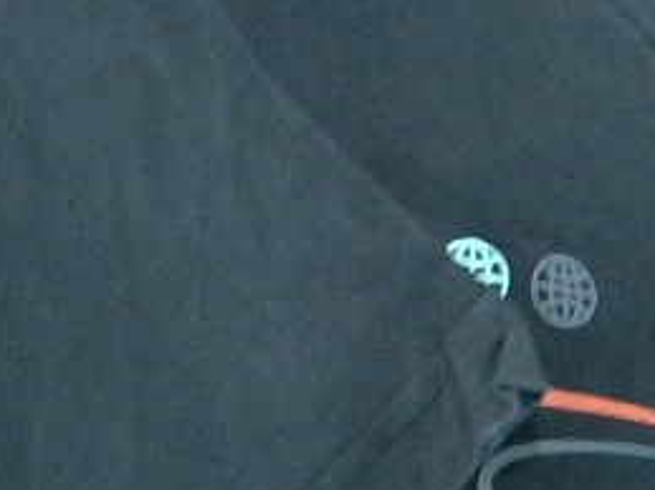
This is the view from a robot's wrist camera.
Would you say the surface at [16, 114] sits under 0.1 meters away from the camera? nope
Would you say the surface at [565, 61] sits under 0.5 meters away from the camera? yep
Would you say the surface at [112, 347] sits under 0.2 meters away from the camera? nope
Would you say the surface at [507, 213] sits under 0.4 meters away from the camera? yep
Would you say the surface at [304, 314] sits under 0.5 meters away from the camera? yep
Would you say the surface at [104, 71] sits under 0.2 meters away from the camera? nope
